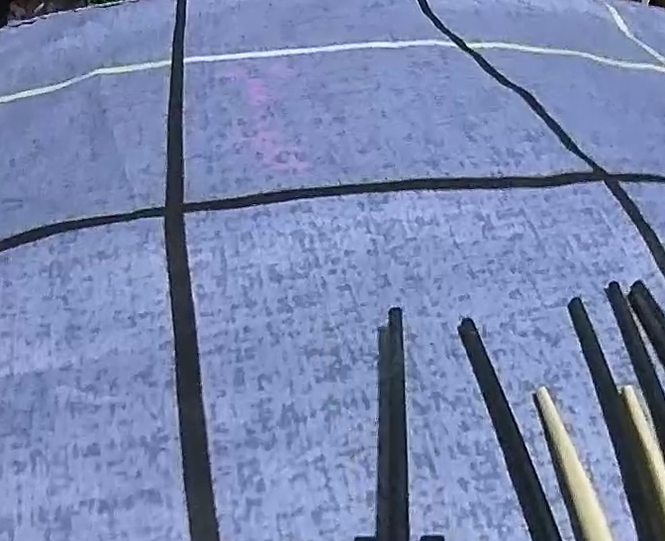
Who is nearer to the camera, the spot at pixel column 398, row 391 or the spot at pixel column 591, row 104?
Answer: spot at pixel column 398, row 391
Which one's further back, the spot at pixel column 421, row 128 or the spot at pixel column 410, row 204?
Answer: spot at pixel column 421, row 128
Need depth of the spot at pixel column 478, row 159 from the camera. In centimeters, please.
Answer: 23.8
